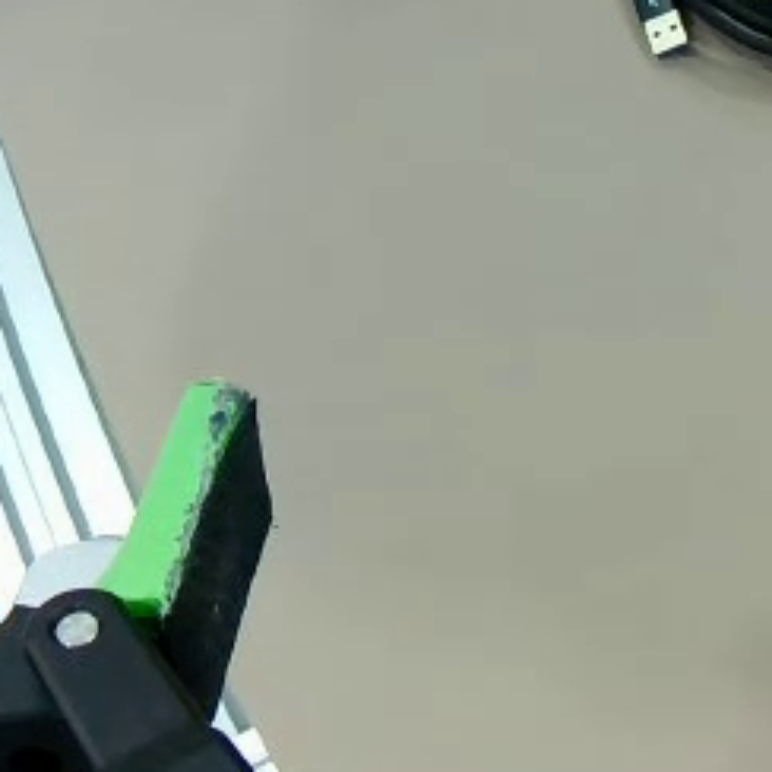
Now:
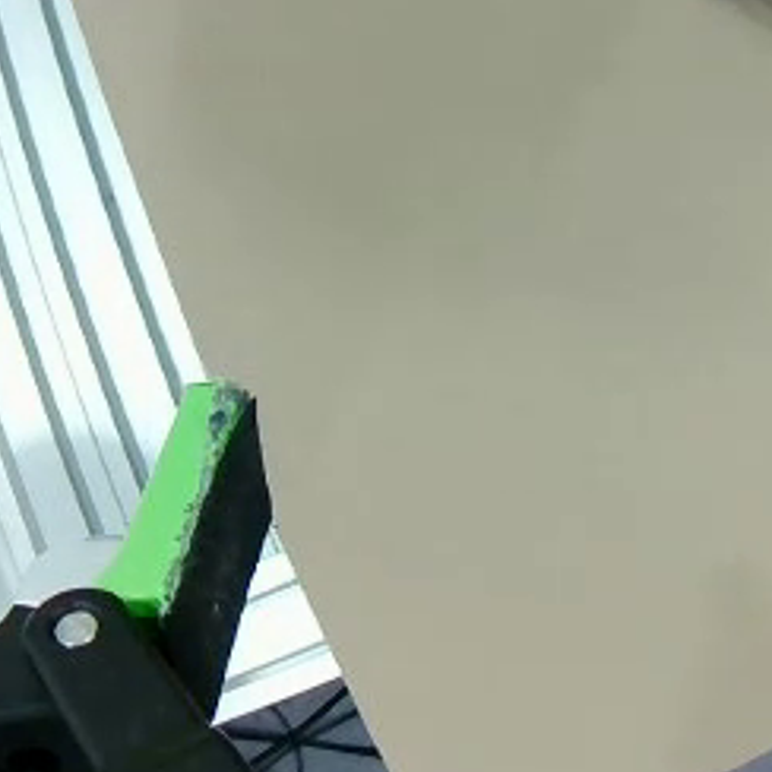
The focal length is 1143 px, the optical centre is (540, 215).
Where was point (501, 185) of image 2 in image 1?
[447, 289]
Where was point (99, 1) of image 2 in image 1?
[30, 140]
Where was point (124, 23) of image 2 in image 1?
[56, 160]
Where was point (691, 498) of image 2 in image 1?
[684, 610]
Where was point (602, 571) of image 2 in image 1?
[591, 699]
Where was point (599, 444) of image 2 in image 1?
[575, 559]
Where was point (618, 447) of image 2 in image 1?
[597, 561]
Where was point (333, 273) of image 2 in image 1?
[276, 399]
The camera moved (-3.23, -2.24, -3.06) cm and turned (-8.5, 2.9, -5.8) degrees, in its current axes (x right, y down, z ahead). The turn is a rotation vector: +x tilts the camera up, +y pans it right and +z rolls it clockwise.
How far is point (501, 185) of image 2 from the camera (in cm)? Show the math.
Same point in image 1: (447, 289)
Lens distortion: small
Without the rotation = (447, 289) rotated by (8.5, -2.9, 5.8) degrees = (390, 106)
Parallax in x = 390 - 501 = -111 px
Pixels from centre = 390 - 540 = -150 px
Depth = (focal length * move right - pixels from centre * move ahead) / parallax = (1143 * (-3.23) - (-150) * (-3.06)) / (-111) = (-3691.89 - 459) / (-111) = -4150.89 / (-111) = 37.4 cm
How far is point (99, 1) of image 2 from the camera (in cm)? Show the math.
Same point in image 1: (30, 140)
Lens distortion: too large to triangulate
Estimated depth: about 38.3 cm
